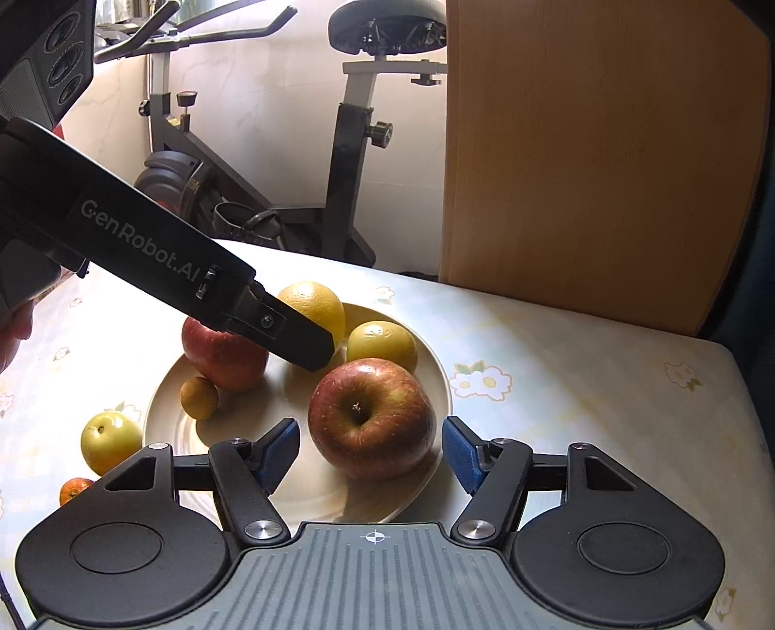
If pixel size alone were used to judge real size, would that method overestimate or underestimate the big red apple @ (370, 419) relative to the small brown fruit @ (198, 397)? overestimate
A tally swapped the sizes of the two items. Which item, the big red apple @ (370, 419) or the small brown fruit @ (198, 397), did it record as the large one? the small brown fruit
